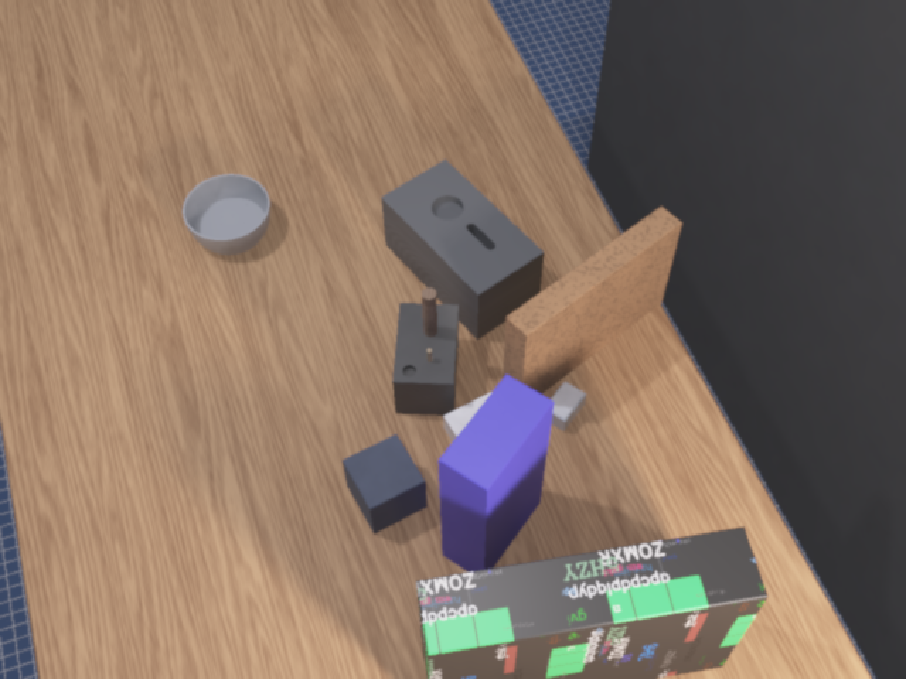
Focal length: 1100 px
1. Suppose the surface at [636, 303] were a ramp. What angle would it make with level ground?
roughly 90°
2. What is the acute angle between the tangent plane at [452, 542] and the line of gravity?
roughly 0°
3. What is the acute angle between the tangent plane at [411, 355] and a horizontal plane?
roughly 0°
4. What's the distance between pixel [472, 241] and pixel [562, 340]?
roughly 0.12 meters
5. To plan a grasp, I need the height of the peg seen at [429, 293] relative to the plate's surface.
roughly 0.05 meters
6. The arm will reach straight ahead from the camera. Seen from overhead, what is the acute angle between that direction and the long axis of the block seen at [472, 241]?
roughly 38°
